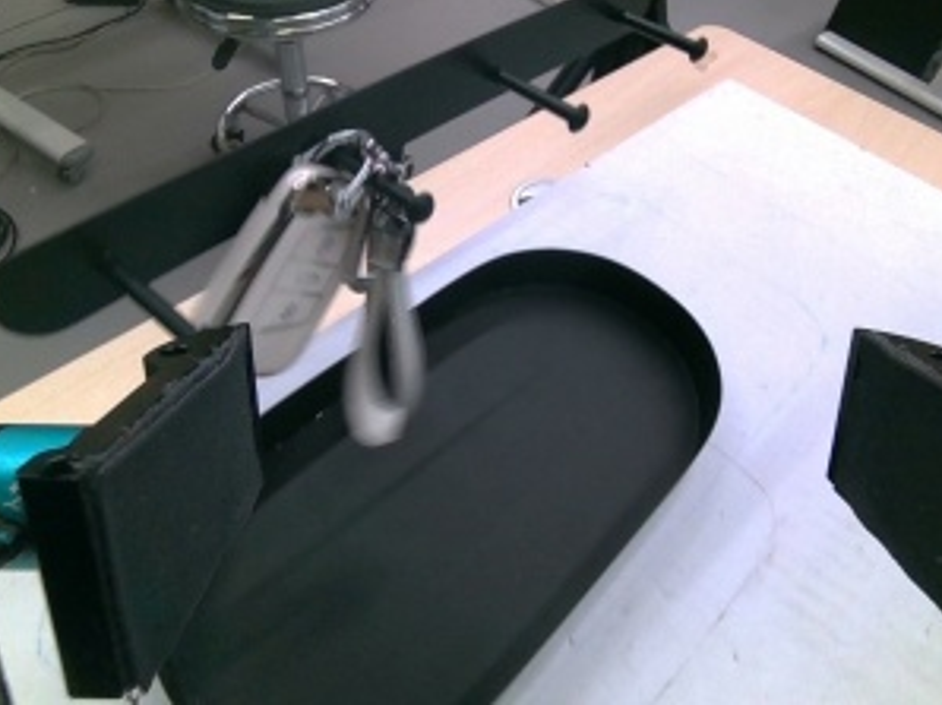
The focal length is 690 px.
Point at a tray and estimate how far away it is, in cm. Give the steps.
Location: (428, 545)
Opposite edges: (296, 394), (564, 615)
Size in pixels = sqrt((564 - 296)**2 + (615 - 394)**2) = 347 px
Real size ~ 15.6 cm
Distance = focal length * real size / size in pixels = 690 * 15.6 / 347 = 31.0 cm
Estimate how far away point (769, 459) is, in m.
0.35
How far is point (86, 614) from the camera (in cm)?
6.5
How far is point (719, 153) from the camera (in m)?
0.52
